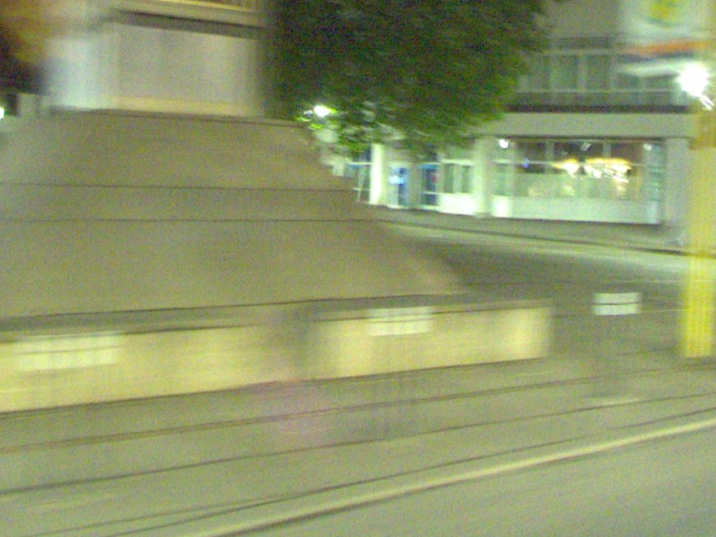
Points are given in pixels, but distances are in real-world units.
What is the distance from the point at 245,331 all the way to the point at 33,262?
1.67 m

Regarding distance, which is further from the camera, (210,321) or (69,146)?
(69,146)

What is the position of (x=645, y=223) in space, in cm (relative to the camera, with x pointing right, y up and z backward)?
(983, 160, -3121)

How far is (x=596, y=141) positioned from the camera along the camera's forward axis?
1544 inches

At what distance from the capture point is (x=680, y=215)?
8344 millimetres

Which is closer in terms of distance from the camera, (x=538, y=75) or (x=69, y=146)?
(x=69, y=146)

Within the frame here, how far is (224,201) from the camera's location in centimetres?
673

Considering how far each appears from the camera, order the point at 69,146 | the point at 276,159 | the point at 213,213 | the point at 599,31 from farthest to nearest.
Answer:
1. the point at 599,31
2. the point at 276,159
3. the point at 213,213
4. the point at 69,146

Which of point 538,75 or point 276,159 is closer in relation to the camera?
point 276,159

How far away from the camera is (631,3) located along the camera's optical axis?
848cm

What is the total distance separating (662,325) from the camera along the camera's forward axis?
9.36 meters

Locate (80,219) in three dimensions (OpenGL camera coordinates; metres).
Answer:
(-2.08, 0.34, -5.88)

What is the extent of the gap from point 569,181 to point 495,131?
11.7 ft

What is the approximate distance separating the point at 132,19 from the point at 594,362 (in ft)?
15.9

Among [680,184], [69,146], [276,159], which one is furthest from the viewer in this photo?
[680,184]

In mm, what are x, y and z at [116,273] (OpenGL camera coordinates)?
(-1772, -50, -5814)

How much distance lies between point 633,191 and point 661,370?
30.1m

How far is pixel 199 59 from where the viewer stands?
748 cm

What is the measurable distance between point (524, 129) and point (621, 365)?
2989 centimetres

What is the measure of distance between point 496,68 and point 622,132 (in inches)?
659

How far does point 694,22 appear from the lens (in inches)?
318

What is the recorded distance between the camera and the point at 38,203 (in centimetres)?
571

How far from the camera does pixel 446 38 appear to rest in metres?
20.0
